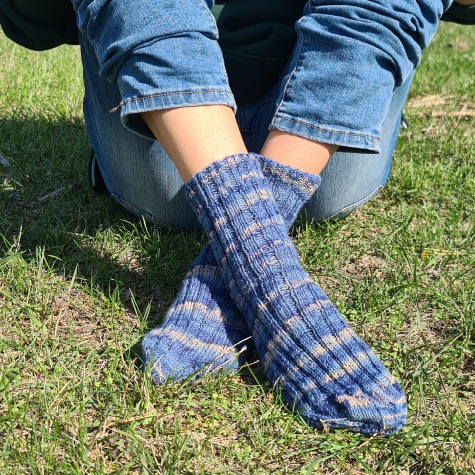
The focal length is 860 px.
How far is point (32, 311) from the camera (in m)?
1.07
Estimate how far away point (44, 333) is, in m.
1.04
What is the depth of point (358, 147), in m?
1.02
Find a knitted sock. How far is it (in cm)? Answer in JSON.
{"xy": [291, 306], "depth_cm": 96.1}
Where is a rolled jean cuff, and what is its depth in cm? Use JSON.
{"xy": [171, 78], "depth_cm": 94.8}
